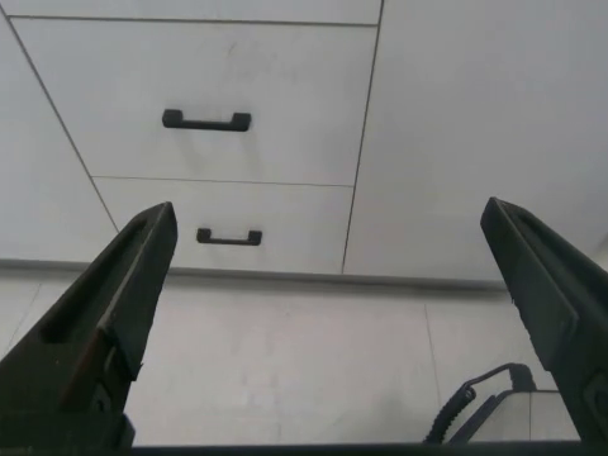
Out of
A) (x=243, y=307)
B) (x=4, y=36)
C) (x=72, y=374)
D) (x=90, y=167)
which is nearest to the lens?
(x=72, y=374)

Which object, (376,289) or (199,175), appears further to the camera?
(376,289)

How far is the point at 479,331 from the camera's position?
799 mm

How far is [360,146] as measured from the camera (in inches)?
20.74

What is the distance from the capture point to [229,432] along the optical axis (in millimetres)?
678

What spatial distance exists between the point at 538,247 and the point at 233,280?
78.0 cm

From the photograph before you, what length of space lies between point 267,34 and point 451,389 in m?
0.646

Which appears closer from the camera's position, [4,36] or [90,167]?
[4,36]

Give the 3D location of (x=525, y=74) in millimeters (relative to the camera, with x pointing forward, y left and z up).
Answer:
(445, -238, 165)

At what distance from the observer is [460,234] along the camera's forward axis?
65.2cm

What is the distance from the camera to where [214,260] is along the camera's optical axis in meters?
0.727

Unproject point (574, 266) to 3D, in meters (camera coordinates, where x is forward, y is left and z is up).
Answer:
(0.097, -0.064, -0.009)

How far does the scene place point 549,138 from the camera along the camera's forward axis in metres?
0.506

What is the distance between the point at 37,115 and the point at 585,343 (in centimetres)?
59.7

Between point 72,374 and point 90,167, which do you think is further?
point 90,167

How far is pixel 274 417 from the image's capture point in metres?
0.693

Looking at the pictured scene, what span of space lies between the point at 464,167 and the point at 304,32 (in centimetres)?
27.2

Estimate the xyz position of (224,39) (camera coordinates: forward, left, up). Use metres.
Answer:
(0.430, 0.082, 0.195)

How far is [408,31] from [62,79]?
385mm

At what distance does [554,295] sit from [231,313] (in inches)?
29.77

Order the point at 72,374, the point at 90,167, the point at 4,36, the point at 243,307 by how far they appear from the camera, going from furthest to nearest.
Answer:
the point at 243,307 → the point at 90,167 → the point at 4,36 → the point at 72,374

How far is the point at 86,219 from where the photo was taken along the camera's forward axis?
0.655 metres

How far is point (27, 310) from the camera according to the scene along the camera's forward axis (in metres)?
0.791
